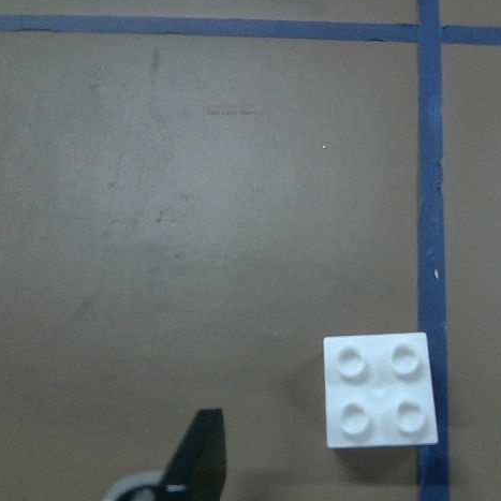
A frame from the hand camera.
The white block at 379,383, left or right of the fingertips, and how much? -> 0.4 centimeters right
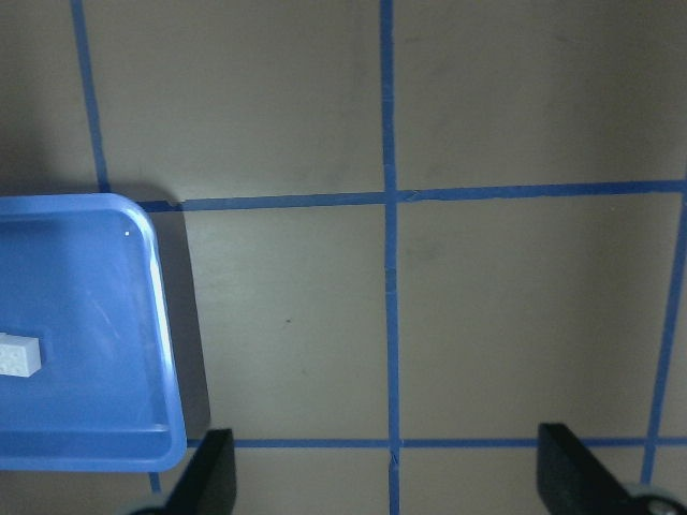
The white block at 19,351, left or right of the fingertips, and how much? -> 31.1 centimeters left
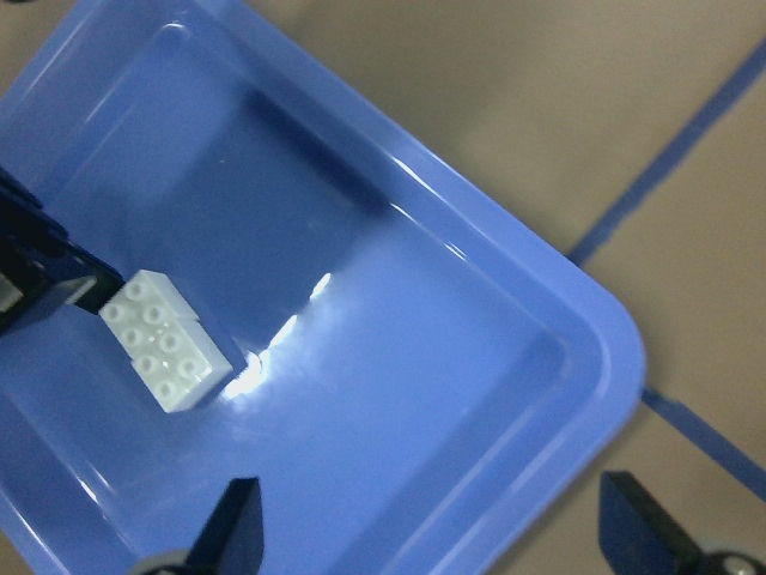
The white block at 150,318, left or right of the fingertips, and how much? -> 12.4 centimeters left
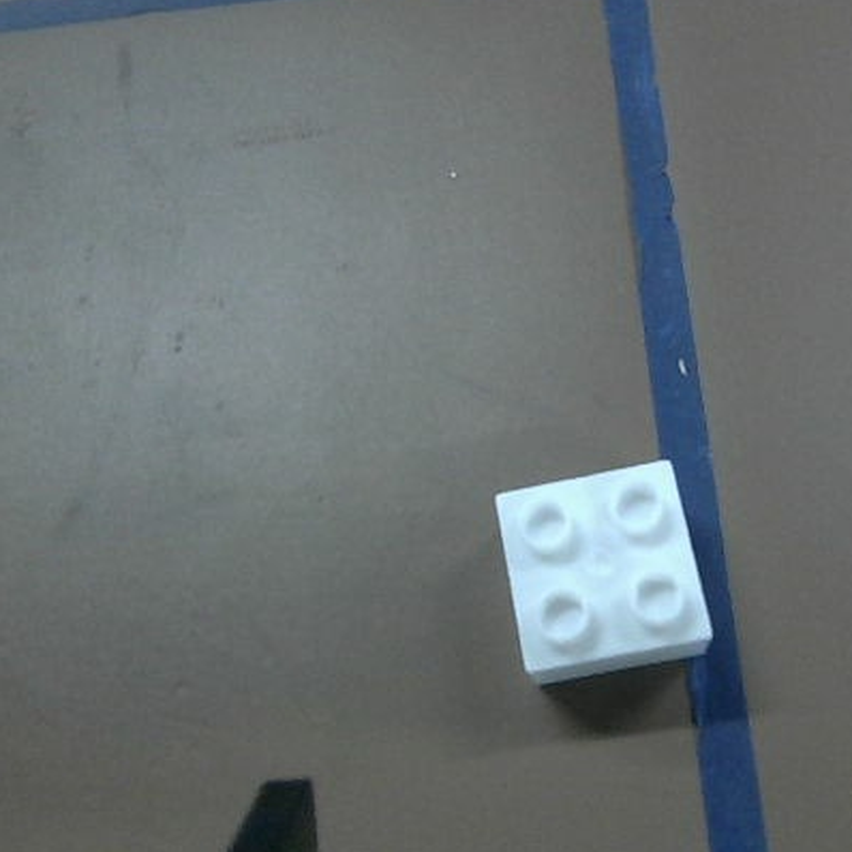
The resting white block at 596,546, left or right of the fingertips, and how much? -> 0.3 centimeters right
